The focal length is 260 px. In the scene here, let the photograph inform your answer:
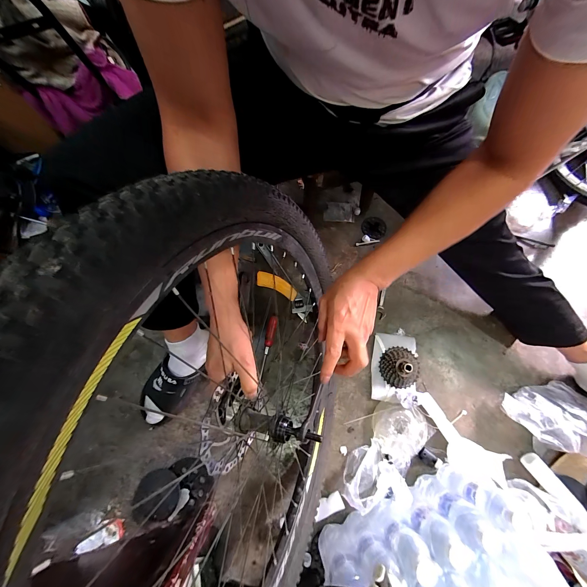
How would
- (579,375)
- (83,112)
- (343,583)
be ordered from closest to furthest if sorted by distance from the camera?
1. (343,583)
2. (83,112)
3. (579,375)

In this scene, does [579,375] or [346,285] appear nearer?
[346,285]

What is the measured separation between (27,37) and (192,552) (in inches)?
37.48

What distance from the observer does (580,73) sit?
22.0 cm

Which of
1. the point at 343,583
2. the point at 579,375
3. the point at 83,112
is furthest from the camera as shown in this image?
the point at 579,375

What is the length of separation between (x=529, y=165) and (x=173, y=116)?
405 millimetres

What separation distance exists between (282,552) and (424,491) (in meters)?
0.358

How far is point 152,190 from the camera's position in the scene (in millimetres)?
178

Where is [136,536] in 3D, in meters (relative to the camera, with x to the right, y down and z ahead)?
(-0.350, 0.542, 0.570)

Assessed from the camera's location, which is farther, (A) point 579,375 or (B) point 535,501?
(A) point 579,375

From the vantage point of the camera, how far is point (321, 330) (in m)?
0.404

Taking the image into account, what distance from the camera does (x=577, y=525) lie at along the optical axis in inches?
22.26

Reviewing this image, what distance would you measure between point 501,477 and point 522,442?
105 millimetres

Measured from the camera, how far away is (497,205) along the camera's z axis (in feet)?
1.081

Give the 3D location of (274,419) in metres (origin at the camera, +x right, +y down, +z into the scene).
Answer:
(-0.027, 0.173, 0.353)

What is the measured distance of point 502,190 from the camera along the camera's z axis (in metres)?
0.317

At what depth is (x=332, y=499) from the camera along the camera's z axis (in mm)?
600

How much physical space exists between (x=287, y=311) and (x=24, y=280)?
64.7cm

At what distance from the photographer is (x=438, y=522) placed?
1.557ft

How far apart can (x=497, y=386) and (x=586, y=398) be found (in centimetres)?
18.2

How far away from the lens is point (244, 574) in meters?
0.575

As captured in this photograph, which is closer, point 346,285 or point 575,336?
point 346,285

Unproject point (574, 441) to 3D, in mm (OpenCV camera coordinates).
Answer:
(650, 341, 592)
